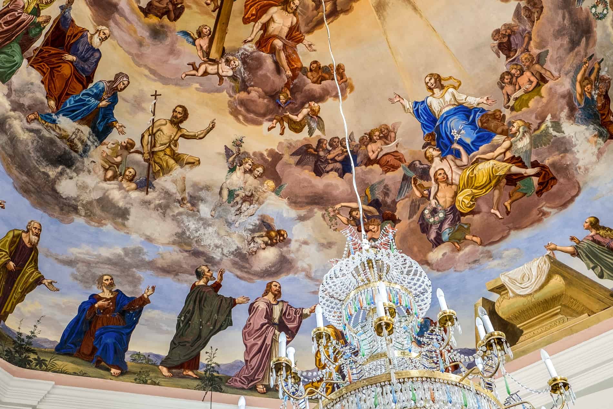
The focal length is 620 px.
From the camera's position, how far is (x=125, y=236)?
9312 mm

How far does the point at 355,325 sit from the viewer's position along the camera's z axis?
6.55 m

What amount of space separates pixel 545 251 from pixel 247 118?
501cm

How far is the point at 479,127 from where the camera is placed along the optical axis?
9844mm

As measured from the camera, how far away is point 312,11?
33.5ft

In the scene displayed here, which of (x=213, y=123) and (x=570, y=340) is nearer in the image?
(x=570, y=340)

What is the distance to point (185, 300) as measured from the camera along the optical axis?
9250 millimetres

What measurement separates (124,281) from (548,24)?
7.31 meters

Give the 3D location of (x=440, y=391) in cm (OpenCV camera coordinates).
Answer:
(87, 121, 403)

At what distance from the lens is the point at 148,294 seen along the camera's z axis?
9125mm

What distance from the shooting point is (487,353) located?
4.21 metres

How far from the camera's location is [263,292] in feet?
31.8

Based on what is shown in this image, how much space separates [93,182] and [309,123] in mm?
3576

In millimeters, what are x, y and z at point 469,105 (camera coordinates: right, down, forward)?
(2605, -1579, 9938)

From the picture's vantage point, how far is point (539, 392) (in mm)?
5508

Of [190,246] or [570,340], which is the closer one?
[570,340]

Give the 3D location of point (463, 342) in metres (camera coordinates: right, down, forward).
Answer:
(2.25, 1.99, 8.97)

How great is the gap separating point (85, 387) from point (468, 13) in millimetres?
7811

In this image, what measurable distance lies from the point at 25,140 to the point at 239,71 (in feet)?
11.3

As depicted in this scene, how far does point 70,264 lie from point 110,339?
1.22 m
